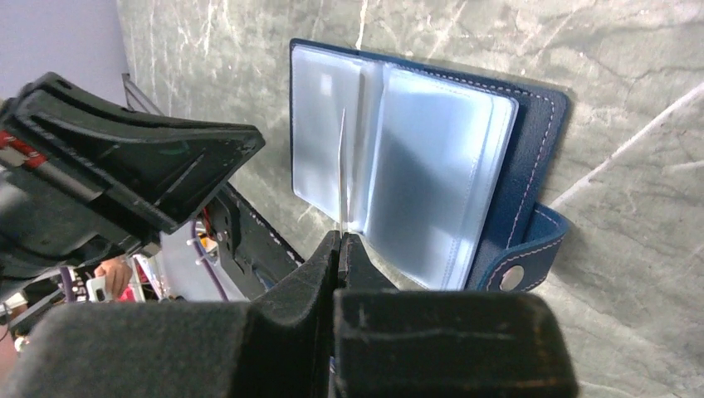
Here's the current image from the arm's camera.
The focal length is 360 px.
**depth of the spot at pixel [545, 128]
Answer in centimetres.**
12.4

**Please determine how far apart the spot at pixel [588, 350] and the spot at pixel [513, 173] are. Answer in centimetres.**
7.5

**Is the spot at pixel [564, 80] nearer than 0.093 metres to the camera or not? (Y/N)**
N

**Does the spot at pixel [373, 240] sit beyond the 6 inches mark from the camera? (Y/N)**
Y

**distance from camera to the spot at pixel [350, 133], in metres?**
0.192

